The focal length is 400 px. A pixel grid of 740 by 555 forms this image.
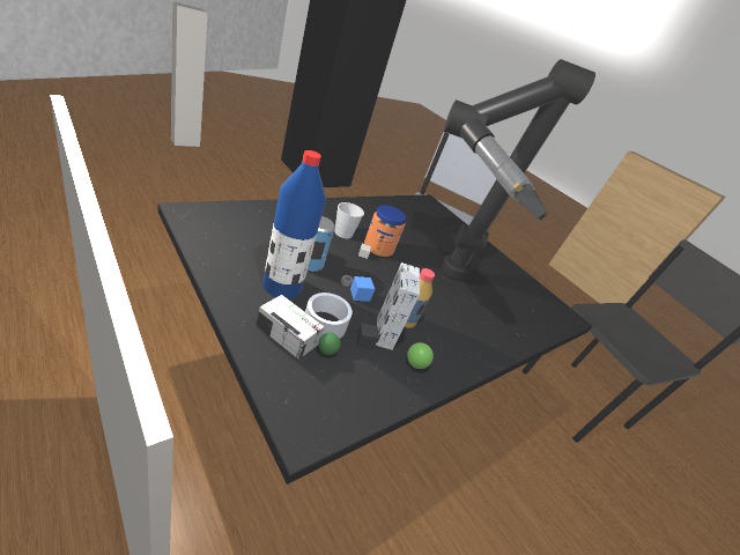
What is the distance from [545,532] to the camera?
1418mm

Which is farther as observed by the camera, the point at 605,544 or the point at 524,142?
the point at 605,544

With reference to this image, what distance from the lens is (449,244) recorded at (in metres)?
1.296

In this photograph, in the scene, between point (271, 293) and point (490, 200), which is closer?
point (271, 293)

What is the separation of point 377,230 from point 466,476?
1028mm

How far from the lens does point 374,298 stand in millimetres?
955

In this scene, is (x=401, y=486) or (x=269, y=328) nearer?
(x=269, y=328)

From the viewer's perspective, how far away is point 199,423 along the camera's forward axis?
134.8 centimetres

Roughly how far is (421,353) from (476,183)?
160.2 centimetres

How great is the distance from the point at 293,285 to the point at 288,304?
79 mm

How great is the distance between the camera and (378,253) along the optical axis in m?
1.099

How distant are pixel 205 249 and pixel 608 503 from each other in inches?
69.97

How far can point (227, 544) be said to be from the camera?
3.639 feet

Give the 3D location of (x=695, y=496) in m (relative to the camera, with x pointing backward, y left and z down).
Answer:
(-1.759, -1.432, 0.964)

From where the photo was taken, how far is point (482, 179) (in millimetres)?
2147

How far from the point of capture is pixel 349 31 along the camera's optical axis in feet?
7.871

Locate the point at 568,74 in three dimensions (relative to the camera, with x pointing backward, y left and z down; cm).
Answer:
(-76.1, -37.7, -38.6)
